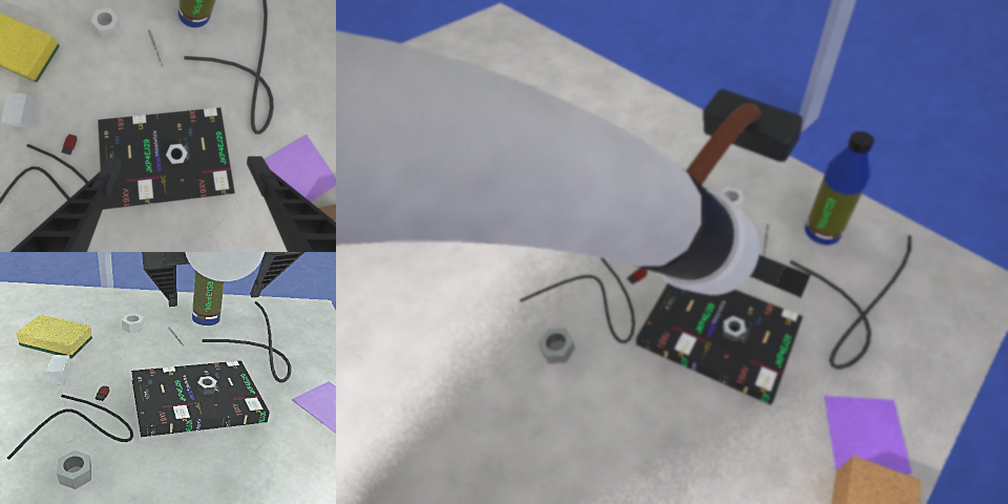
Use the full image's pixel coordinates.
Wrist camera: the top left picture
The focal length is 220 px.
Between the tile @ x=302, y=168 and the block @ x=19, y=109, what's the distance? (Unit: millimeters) 429 mm
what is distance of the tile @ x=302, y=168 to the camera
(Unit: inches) 13.2 in
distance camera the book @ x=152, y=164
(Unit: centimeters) 31.0 cm
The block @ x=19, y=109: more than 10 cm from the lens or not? Yes
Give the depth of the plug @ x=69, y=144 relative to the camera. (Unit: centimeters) 32.4 cm
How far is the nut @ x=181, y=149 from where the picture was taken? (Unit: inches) 11.9 in
